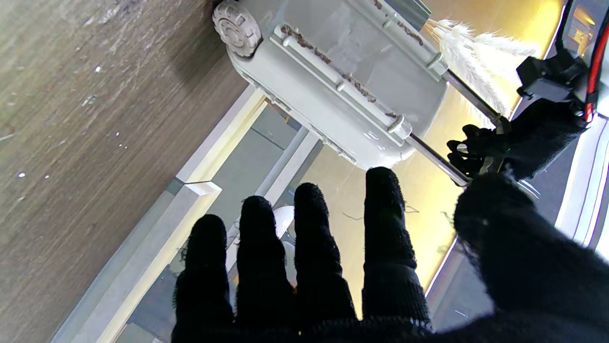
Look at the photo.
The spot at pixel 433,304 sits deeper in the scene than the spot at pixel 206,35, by 22.2 cm.
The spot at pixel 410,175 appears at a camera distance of 57.4 cm.
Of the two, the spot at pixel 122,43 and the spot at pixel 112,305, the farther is the spot at pixel 112,305.
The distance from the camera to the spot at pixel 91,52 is 19.6 cm.
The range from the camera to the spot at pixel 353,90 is 29.9 cm.
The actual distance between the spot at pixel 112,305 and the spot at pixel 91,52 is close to 50.8 cm.
